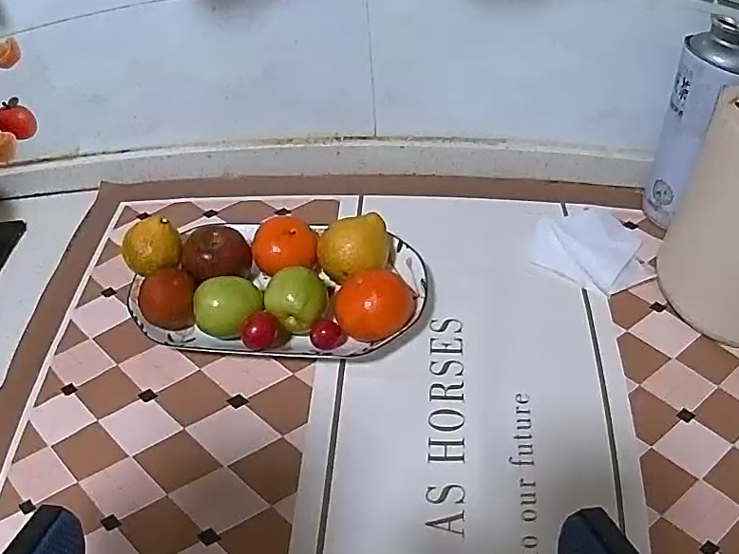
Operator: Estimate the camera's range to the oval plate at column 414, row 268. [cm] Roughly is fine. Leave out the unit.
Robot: 52
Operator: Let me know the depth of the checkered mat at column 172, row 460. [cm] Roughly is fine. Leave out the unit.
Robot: 46
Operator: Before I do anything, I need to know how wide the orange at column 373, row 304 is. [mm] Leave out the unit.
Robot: 64
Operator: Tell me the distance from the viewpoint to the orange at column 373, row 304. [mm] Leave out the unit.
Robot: 463
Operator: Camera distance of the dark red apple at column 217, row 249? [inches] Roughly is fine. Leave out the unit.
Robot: 20
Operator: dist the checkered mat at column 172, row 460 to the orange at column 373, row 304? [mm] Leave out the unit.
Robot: 205
